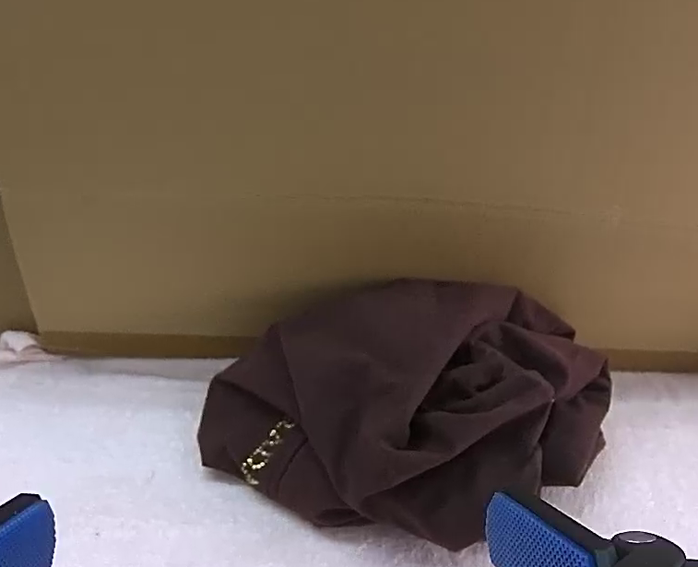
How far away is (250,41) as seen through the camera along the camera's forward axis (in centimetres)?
41.6

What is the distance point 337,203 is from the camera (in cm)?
48.4

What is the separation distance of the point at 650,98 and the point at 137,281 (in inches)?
16.05

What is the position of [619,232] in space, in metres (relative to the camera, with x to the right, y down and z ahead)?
(0.205, -0.040, 0.490)

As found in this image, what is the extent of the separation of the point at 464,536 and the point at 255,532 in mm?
136

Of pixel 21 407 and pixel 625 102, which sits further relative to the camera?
pixel 21 407

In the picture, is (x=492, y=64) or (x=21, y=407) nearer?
(x=492, y=64)

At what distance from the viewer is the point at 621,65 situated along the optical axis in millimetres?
415

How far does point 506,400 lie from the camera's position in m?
0.40

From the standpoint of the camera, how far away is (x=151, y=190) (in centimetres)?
48.0

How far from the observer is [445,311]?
465 mm

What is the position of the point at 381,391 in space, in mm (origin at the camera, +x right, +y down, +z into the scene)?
(20, 65, 411)

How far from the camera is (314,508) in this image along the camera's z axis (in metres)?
0.42

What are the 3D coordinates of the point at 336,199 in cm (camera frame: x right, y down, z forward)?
(-0.9, -5.9, 48.1)

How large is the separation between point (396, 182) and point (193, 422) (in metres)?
0.23

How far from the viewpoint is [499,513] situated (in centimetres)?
13.3

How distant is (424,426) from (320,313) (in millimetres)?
135

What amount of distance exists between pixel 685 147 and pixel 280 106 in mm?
287

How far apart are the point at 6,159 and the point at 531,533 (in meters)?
0.47

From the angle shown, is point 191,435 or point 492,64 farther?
point 191,435

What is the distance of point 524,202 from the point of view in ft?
1.57
